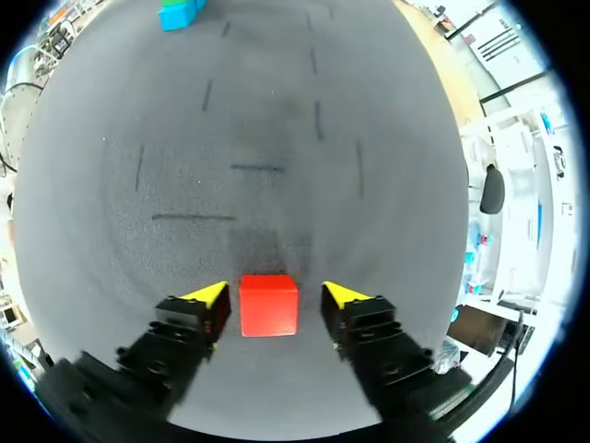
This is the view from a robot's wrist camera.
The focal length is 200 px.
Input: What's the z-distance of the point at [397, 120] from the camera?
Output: Around 14 cm.
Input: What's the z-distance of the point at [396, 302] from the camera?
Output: Around 14 cm.
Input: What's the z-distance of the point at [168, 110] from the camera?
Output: Around 11 cm.
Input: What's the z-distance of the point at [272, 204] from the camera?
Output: Around 12 cm.
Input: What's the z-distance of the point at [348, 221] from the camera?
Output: Around 13 cm.
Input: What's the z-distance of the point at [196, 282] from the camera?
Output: Around 12 cm.
